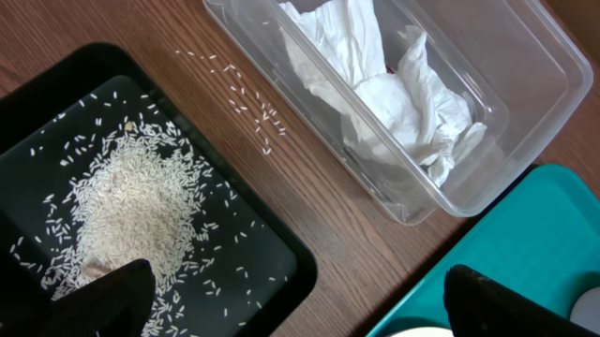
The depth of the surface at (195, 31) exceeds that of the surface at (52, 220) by 4.7 centimeters.
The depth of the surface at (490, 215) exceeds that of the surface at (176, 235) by 5.1 centimeters.
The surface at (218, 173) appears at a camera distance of 28.4 centimeters.
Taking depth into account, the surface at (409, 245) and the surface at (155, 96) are 28.7 centimeters apart.
